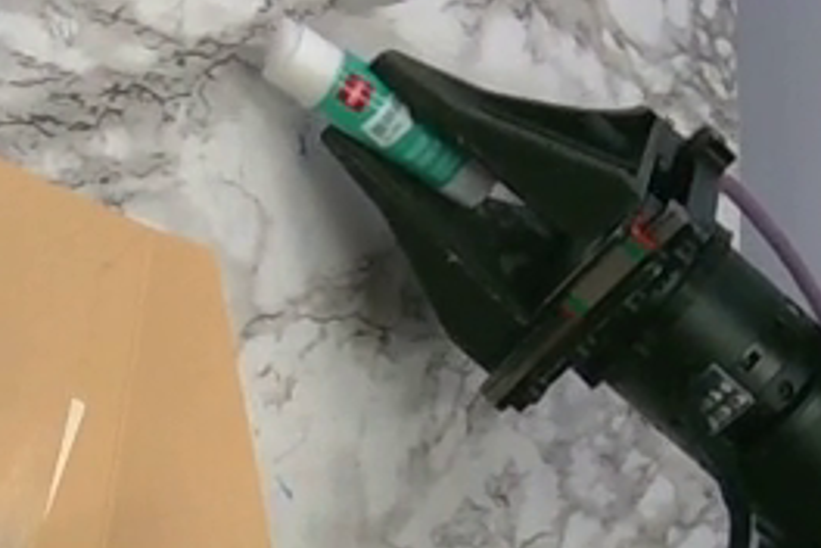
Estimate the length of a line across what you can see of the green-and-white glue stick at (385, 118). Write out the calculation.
Real size ≈ 7.9 cm
Edge pixels: (271, 42), (491, 189)
Size in the image = √((491 − 271)² + (189 − 42)²) = 265 px
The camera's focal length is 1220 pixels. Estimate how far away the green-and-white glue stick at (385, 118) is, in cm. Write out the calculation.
Distance from the camera = focal length × real size ÷ size in the image = 1220 × 7.9 ÷ 265 = 36.4 cm
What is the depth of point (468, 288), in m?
0.355
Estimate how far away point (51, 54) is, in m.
0.296
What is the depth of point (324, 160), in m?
0.381
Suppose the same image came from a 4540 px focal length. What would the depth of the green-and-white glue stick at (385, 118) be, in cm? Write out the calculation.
Distance from the camera = focal length × real size ÷ size in the image = 4540 × 7.9 ÷ 265 = 135.3 cm
